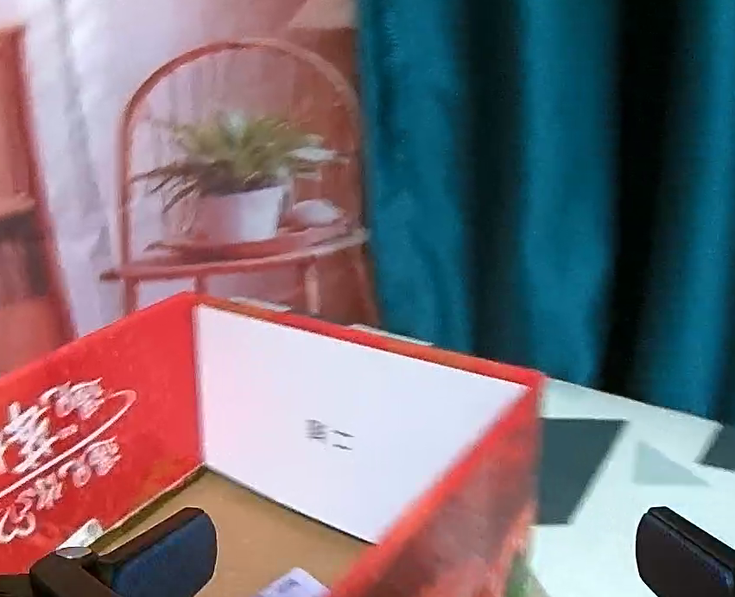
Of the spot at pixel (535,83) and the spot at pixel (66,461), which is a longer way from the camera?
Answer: the spot at pixel (535,83)
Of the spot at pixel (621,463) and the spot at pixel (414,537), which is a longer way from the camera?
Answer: the spot at pixel (621,463)
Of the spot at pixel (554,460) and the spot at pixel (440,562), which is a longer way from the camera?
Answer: the spot at pixel (554,460)
